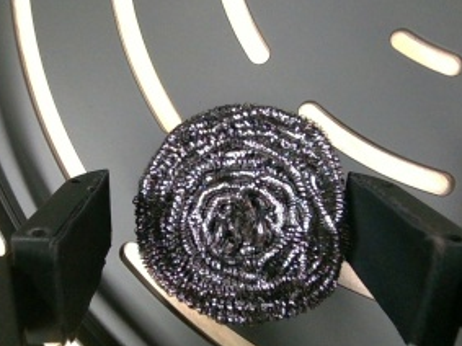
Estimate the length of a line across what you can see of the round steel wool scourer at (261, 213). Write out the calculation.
Actual size ≈ 5.1 cm
Edge pixels: (135, 220), (344, 209)
Apparent size = sqrt((344 - 135)^2 + (220 - 209)^2) = 209 px
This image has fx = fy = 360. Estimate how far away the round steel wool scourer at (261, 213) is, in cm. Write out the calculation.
Depth = focal length * actual size / apparent size = 360 * 5.1 / 209 = 8.8 cm
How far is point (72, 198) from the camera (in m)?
0.08
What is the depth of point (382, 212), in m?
0.08
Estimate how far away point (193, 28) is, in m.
0.13
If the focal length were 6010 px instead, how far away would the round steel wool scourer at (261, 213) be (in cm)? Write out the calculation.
Depth = focal length * actual size / apparent size = 6010 * 5.1 / 209 = 146.7 cm
